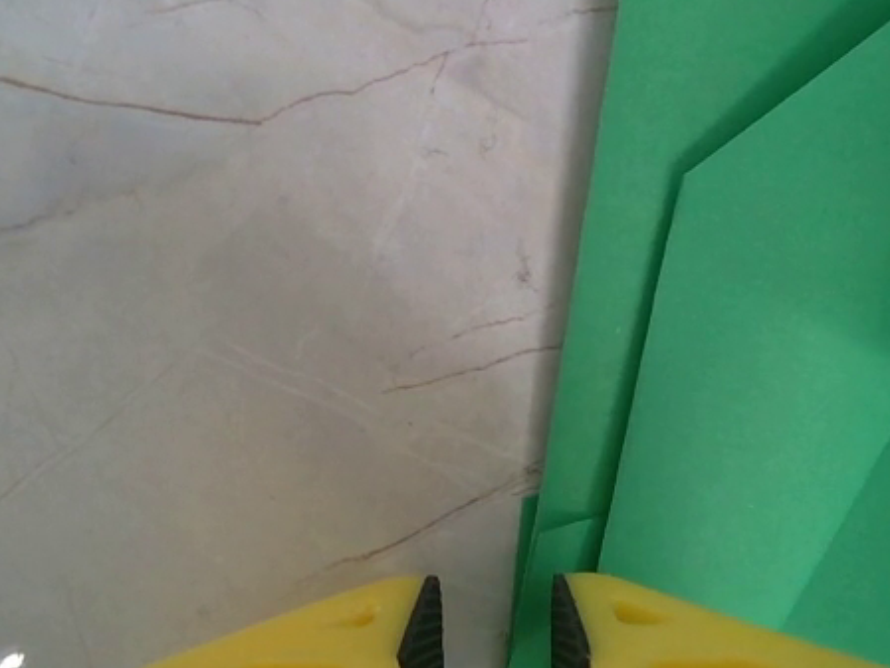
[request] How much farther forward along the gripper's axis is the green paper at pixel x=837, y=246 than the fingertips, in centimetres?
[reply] approximately 2.0 centimetres
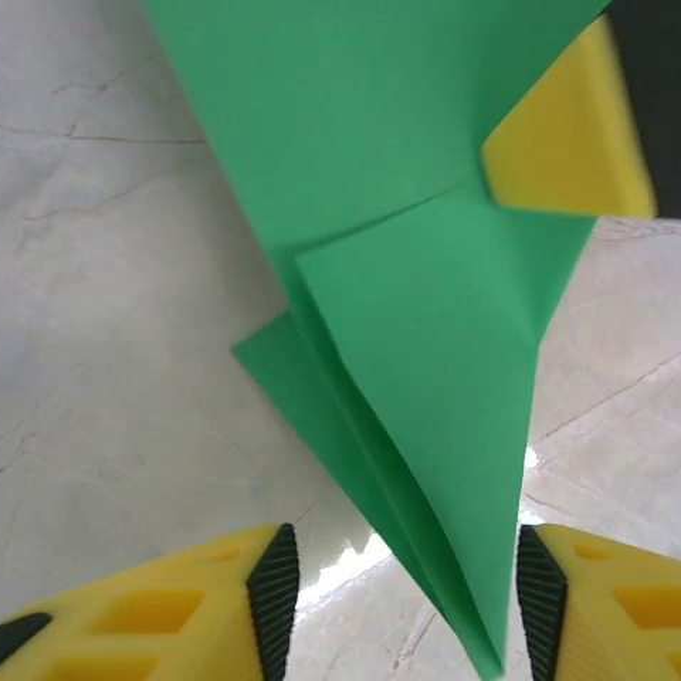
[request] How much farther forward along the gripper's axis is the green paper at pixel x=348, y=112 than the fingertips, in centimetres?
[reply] approximately 6.6 centimetres
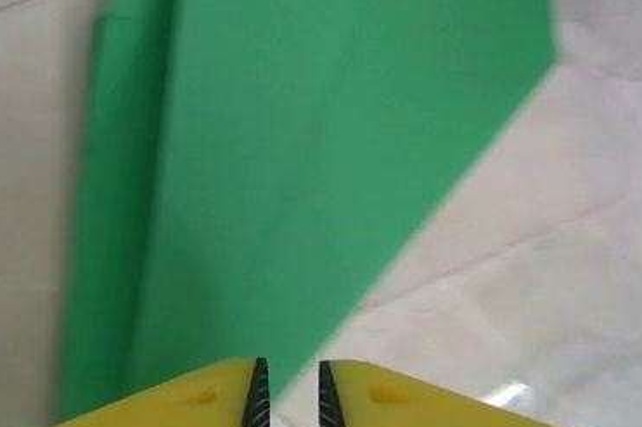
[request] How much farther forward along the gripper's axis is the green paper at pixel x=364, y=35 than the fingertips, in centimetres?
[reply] approximately 5.1 centimetres
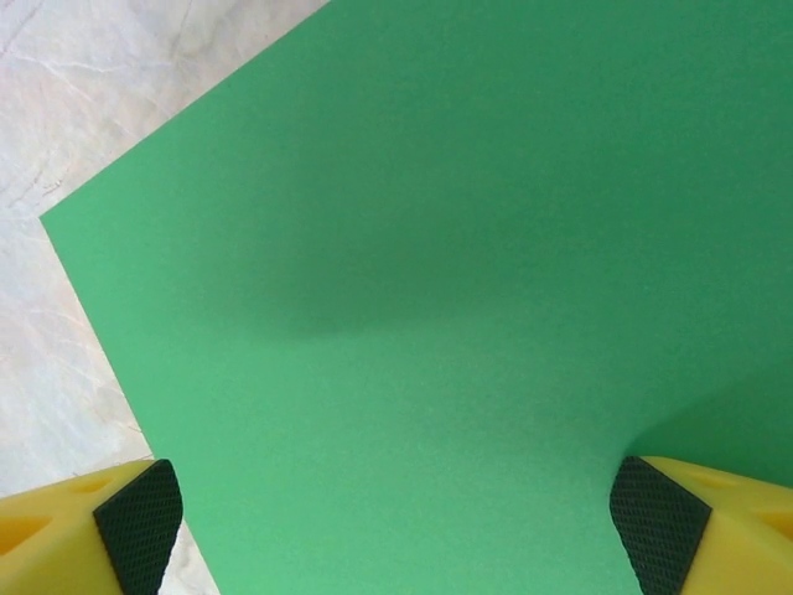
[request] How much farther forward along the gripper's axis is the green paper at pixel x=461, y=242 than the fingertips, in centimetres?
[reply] approximately 2.0 centimetres
